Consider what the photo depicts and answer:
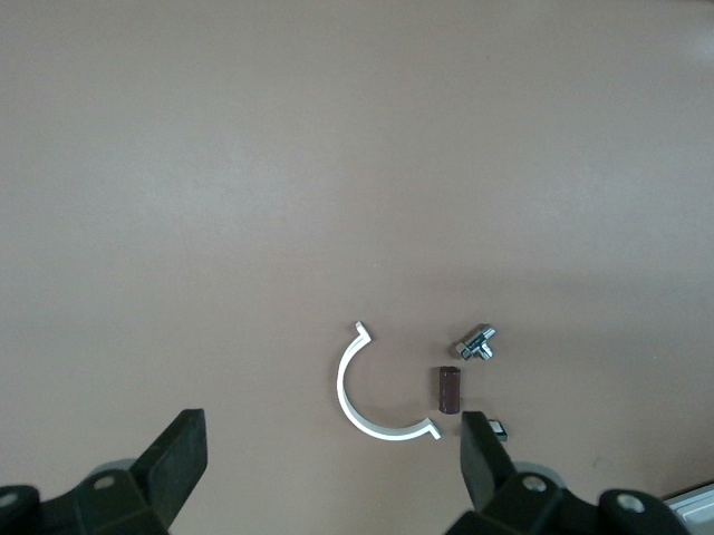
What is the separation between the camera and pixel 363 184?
1.956 feet

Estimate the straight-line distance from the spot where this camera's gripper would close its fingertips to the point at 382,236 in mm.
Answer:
455

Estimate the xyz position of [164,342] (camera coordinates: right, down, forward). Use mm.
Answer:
(-281, 101, 618)

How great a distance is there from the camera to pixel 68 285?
1.999 feet

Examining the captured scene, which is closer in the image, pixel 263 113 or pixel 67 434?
pixel 263 113

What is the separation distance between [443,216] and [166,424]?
1.641 ft

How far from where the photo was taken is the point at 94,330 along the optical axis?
616mm

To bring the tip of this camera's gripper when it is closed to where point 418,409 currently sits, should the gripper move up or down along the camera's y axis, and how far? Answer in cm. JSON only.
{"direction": "down", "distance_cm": 13.8}

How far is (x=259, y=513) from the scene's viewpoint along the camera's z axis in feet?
2.11

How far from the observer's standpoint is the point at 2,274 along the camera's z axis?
607 mm

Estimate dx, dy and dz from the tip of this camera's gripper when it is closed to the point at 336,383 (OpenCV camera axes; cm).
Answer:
(-2.5, 9.9, 46.0)

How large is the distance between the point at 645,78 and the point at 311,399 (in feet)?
2.11

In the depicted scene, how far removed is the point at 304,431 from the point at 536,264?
411 millimetres

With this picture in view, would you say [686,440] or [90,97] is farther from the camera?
[686,440]

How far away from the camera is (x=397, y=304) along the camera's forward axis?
613 millimetres

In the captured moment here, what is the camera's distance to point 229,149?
591 mm

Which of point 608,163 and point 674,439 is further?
point 674,439

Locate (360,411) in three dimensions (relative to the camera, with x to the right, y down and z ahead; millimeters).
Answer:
(1, 203, 628)

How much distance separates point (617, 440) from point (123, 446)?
731 mm

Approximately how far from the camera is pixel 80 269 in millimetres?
607

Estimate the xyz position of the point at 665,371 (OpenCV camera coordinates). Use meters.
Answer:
(0.444, 0.145, 0.624)

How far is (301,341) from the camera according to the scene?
0.62m

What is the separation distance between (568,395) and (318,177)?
477 millimetres

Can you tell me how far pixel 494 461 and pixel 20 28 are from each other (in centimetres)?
76.7

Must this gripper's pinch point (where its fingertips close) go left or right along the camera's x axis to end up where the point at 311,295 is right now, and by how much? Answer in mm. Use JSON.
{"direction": "left", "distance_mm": 58}
